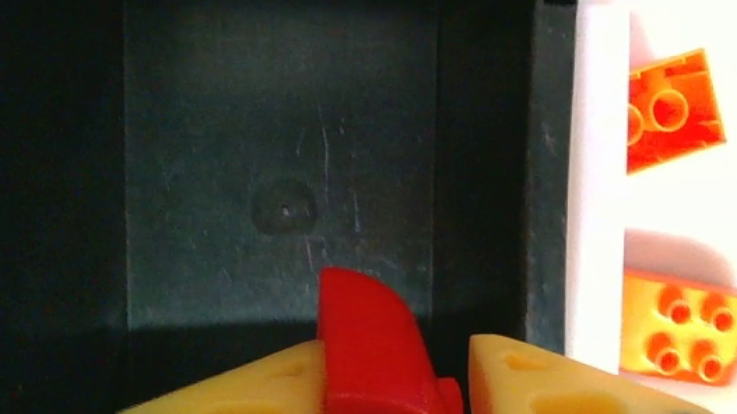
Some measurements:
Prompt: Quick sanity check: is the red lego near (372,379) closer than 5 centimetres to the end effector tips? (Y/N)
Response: Y

